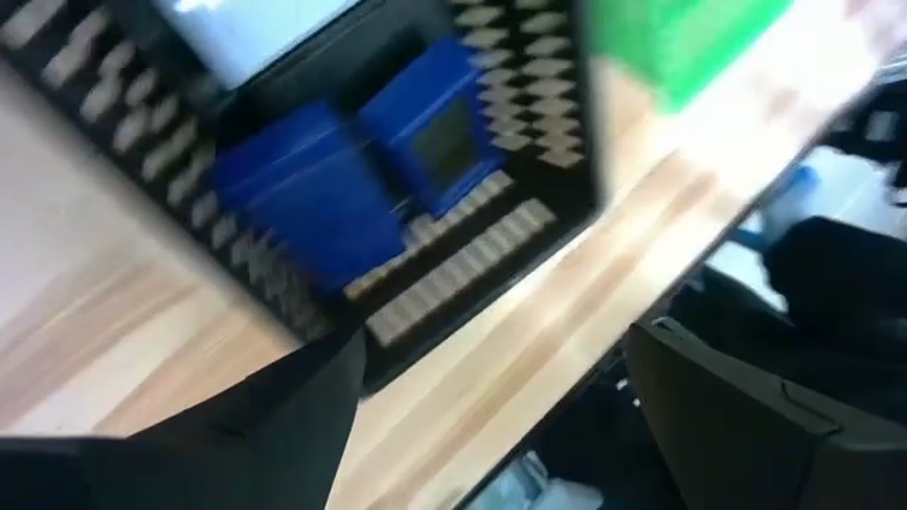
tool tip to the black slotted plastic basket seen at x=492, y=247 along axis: 5.5 centimetres
